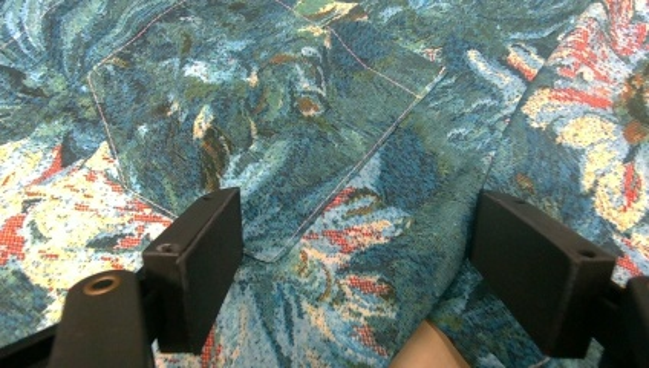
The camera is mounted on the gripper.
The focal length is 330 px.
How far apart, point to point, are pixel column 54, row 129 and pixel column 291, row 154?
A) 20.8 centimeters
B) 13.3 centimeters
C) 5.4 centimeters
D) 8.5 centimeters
D

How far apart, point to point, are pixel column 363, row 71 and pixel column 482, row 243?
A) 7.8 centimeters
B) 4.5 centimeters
A

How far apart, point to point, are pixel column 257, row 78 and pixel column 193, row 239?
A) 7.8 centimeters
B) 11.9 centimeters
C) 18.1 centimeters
A

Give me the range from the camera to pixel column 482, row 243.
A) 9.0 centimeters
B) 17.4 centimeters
A

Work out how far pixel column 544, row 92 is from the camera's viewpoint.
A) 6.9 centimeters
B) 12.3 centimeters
B

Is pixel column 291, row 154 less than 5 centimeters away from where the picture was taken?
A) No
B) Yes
A

